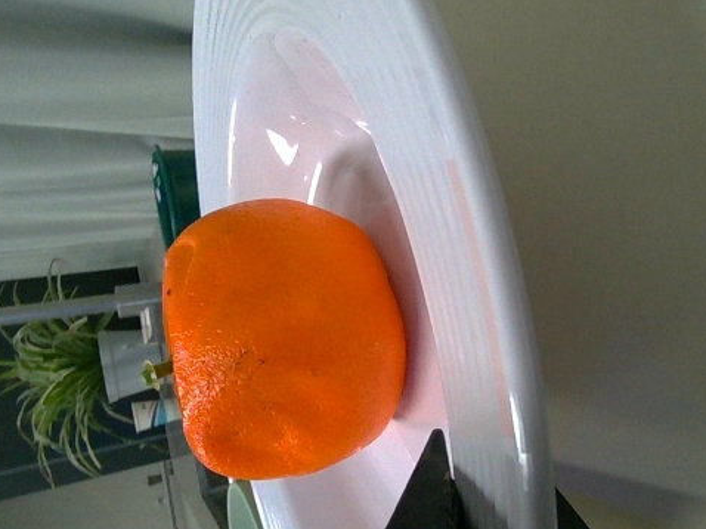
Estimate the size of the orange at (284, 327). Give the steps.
True size ≈ 6.9 cm
Edge pixels: (264, 200), (307, 471)
Apparent size = √((307 - 264)² + (471 - 200)²) = 274 px
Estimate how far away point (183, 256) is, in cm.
14.0
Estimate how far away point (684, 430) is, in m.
0.118
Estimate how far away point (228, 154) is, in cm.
20.6
